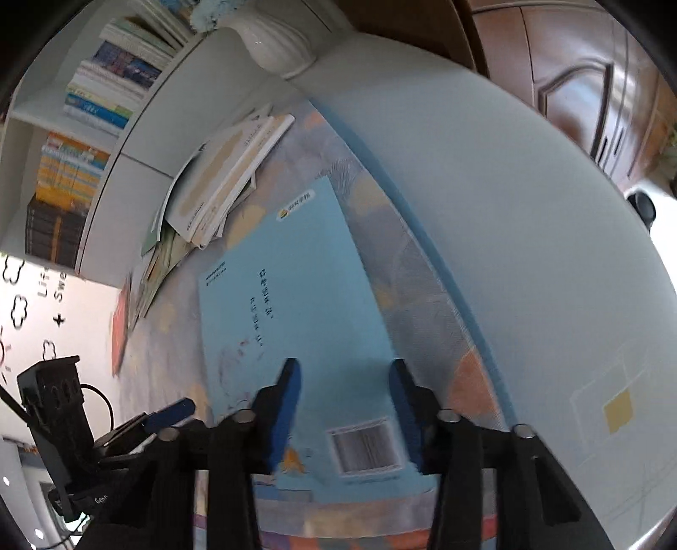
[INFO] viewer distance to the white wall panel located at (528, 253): 11.6 cm.
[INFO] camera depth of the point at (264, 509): 16.5 cm.
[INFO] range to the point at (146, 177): 41.5 cm.
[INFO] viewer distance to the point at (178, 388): 26.1 cm.
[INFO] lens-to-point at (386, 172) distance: 17.1 cm.
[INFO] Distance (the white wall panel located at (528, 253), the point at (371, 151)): 13.8 cm.
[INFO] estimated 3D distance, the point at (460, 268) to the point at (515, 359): 5.9 cm.
